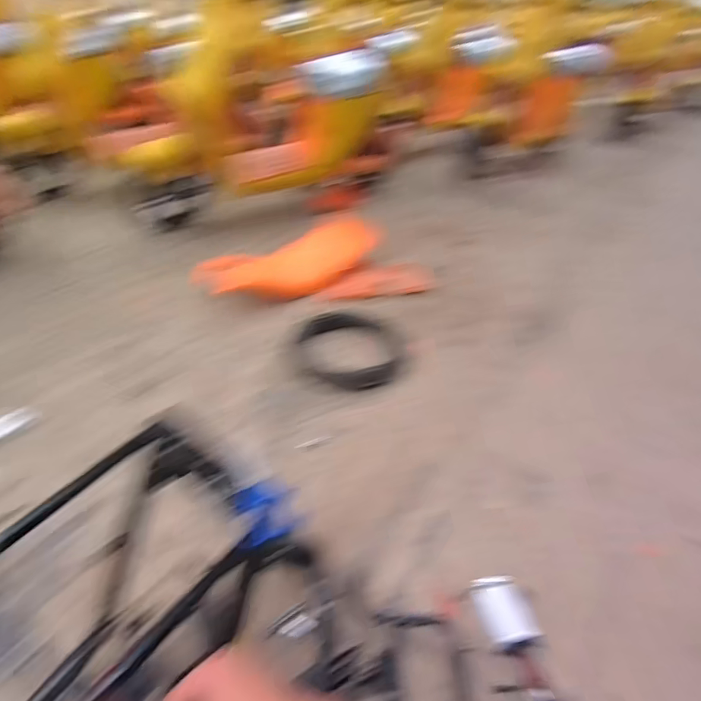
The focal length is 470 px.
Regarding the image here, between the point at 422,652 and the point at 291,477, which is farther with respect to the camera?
the point at 291,477

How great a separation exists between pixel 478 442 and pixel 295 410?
479 mm

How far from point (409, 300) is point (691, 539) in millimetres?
1166

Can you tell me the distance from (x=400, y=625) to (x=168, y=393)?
844mm

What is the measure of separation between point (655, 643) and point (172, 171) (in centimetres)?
225.2

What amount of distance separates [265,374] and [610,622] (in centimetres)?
97.6

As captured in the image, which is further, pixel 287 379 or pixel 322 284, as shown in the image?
pixel 322 284

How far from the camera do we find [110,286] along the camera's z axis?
78.20 inches

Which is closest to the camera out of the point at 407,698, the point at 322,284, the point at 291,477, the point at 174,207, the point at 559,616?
the point at 407,698

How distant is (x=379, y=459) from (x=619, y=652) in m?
0.595

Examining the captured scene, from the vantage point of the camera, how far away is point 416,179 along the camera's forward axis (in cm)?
251.0

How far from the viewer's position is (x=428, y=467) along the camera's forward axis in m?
1.144

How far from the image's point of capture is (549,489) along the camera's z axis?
3.430ft

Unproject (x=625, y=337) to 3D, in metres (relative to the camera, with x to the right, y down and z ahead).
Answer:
(1.131, -0.055, 1.924)

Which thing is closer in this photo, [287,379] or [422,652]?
[422,652]

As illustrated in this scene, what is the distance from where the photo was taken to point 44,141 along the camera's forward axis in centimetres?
200.3

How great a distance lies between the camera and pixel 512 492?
1066 mm

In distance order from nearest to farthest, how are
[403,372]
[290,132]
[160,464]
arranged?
[160,464] → [403,372] → [290,132]

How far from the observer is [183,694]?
0.388 m

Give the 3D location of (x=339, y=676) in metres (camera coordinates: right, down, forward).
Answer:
(-0.018, 0.528, 0.758)

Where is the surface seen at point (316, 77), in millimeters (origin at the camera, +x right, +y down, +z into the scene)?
(-162, -1296, 2220)

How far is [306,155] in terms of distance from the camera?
2.362 m

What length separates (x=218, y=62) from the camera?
84.05 inches
